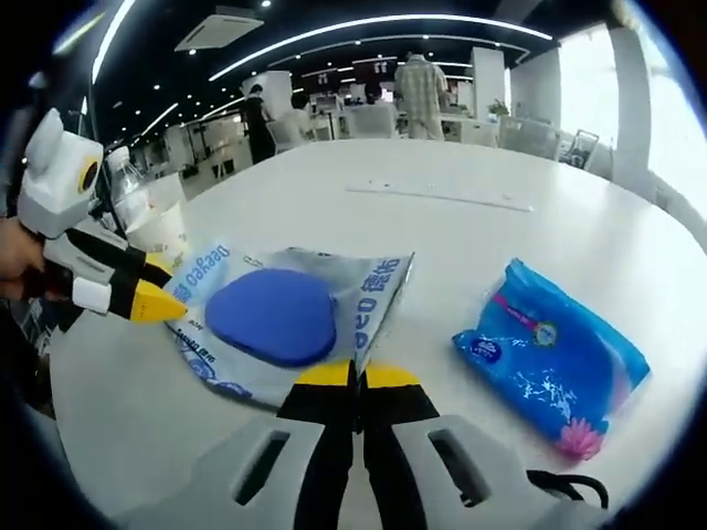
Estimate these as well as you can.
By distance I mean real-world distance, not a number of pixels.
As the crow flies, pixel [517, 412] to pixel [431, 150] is 672 mm.
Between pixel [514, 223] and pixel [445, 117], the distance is 2639 mm.
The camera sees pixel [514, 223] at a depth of 243 mm.
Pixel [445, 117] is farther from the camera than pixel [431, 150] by 1573 mm.
